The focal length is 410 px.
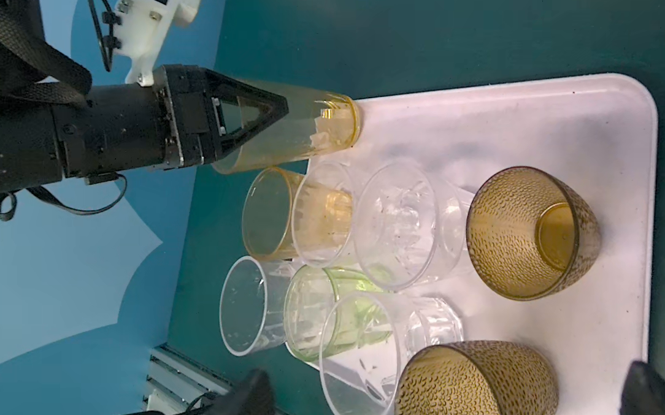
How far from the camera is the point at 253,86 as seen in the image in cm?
38.3

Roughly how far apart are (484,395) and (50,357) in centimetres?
74.2

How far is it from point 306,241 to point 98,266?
51.7cm

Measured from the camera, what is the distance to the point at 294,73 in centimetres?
61.2

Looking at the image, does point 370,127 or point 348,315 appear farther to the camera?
point 370,127

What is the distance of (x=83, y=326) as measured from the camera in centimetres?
79.4

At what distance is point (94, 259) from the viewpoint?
2.593ft

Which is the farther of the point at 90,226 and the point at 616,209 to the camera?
the point at 90,226

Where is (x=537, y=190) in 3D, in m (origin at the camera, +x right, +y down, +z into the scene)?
(0.140, -0.010, 0.259)

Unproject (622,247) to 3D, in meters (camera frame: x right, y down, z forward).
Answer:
(0.196, 0.028, 0.247)

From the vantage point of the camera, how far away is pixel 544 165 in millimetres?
298

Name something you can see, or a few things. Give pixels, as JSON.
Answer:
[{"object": "brown glasses", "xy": [530, 232]}]

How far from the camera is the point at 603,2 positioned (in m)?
0.267

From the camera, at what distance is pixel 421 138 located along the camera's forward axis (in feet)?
1.323

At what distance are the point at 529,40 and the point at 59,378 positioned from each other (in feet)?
2.676

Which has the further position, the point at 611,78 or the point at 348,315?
the point at 348,315

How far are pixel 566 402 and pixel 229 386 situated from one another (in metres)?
0.477

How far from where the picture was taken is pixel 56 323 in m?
0.774
